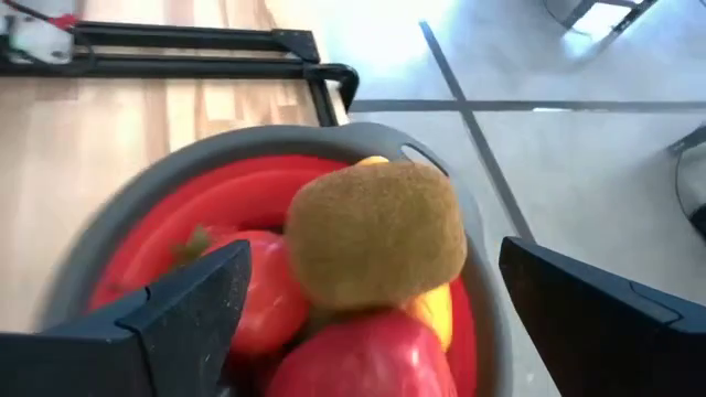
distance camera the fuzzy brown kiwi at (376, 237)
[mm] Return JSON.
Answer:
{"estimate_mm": 134}
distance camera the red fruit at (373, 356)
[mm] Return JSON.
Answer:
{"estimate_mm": 121}
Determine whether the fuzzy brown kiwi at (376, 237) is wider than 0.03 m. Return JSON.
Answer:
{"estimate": true}
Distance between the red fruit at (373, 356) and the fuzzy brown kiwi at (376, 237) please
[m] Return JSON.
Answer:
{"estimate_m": 0.041}
